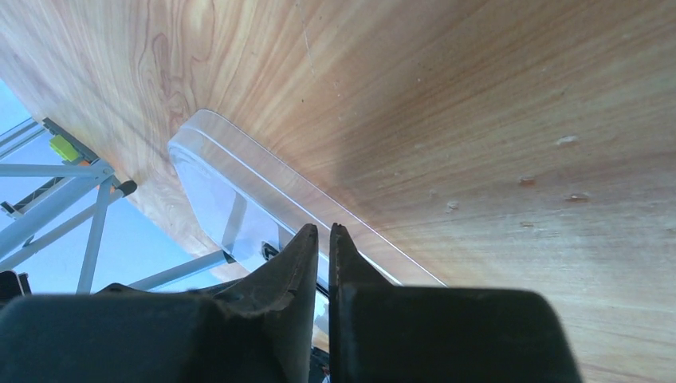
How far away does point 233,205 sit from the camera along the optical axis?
0.200 metres

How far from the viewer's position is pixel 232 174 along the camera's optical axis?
168mm

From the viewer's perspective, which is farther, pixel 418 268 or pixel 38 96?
pixel 38 96

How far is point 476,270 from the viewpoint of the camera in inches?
5.20

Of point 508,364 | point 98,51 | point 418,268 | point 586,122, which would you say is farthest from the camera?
point 98,51

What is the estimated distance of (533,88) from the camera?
0.071 m

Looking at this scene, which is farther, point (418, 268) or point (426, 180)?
point (418, 268)

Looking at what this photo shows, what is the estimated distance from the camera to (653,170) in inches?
2.68

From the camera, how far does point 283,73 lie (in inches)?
4.61

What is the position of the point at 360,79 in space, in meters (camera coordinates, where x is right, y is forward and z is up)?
(0.008, 0.098, 0.032)

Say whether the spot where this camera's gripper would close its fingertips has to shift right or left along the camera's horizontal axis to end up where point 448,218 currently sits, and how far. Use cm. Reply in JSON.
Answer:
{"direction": "right", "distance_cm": 4.6}

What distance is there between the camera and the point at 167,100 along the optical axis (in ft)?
0.652

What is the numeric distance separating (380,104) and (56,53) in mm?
297

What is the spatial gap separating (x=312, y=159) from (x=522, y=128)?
0.285ft

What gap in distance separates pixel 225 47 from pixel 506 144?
0.101 metres

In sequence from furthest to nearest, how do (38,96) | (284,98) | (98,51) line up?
(38,96), (98,51), (284,98)

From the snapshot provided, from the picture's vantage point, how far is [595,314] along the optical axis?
109 millimetres

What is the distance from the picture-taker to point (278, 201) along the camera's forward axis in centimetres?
16.6

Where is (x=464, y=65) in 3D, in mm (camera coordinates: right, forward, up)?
(29, 76, 28)

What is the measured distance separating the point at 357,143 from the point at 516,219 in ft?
0.183

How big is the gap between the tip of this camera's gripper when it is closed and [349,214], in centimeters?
1.9

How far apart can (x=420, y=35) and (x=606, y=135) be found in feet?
0.144

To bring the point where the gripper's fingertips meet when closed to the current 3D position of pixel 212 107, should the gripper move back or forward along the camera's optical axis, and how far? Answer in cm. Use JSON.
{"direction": "forward", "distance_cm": 2.0}

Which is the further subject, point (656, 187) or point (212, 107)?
point (212, 107)

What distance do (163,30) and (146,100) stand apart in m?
0.091

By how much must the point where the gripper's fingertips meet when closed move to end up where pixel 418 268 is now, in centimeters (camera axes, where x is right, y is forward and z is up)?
(4.5, 1.0, -1.9)

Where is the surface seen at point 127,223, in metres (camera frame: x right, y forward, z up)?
(-0.512, 0.840, -0.085)
